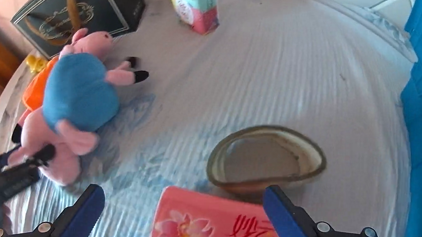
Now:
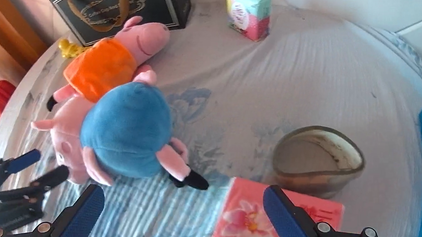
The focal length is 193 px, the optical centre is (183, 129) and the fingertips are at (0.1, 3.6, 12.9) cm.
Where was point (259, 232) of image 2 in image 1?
out of view
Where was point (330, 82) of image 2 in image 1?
[290, 70]
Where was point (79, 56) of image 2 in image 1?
[38, 74]
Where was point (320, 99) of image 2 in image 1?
[276, 90]
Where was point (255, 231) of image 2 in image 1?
out of view
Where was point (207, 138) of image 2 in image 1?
[152, 144]
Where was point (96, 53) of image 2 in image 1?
[48, 71]
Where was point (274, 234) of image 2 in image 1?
out of view
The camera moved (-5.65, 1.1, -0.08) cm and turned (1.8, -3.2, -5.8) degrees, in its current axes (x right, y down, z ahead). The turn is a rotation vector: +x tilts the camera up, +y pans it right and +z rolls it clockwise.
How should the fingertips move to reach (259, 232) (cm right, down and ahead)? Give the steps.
In image 1: out of view, so can't triangulate
Estimated depth ≈ 13.0 cm
Right of the camera ≈ 6.0 cm
Down from the camera ≈ 8.3 cm
From the fingertips = (right, down, depth) - fingertips = (6.0, 8.3, 13.0) - (0.1, 3.6, 12.9) = (5.9, 4.7, 0.1) cm
If I closed now, would that point be between the fingertips? no
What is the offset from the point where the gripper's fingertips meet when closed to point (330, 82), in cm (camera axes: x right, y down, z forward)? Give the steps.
In image 1: (290, 70)
Lens distortion: too large to triangulate
Estimated depth ≈ 21.9 cm
Right of the camera ≈ 21.8 cm
Down from the camera ≈ -7.0 cm
From the fingertips = (right, down, depth) - fingertips = (21.8, -7.0, 21.9) - (0.1, 3.6, 12.9) = (21.7, -10.6, 9.0) cm
If I closed now, would that point be between the fingertips? no
